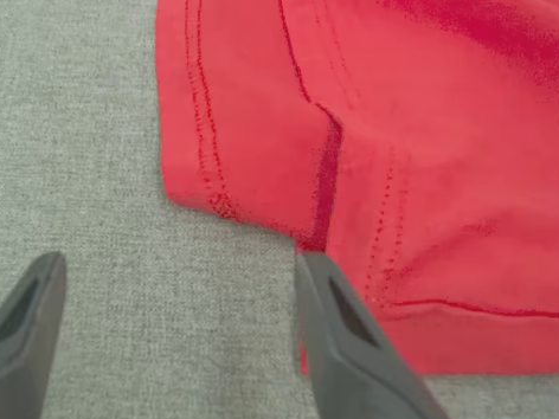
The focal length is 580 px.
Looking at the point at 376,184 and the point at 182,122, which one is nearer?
the point at 376,184

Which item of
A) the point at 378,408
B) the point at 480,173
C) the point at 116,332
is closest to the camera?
the point at 378,408

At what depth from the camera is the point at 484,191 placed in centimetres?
16.1

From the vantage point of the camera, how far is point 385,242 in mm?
144

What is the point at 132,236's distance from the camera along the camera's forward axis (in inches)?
6.06

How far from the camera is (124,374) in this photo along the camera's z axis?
135 mm

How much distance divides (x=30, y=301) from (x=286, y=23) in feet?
0.48

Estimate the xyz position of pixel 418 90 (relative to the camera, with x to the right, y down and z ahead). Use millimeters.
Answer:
(42, -37, 192)

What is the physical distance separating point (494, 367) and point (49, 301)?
110mm

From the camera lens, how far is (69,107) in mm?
177

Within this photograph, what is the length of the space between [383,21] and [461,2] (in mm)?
27

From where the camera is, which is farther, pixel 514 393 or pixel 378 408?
pixel 514 393

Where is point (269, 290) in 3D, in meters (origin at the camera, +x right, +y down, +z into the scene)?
(-0.003, 0.021, 0.153)

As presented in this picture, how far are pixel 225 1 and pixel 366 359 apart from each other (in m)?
0.16

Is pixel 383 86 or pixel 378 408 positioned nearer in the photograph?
pixel 378 408

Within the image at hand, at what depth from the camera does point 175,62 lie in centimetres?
19.0

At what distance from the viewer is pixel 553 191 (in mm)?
176

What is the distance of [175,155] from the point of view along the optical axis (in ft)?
0.54

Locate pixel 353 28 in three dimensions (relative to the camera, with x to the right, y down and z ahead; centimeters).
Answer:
(2.4, -6.2, 20.8)

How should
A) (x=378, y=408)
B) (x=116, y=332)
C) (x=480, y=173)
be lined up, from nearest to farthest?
(x=378, y=408) → (x=116, y=332) → (x=480, y=173)

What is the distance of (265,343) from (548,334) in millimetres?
66

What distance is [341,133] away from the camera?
161 mm

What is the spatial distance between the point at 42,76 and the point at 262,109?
7.6 centimetres
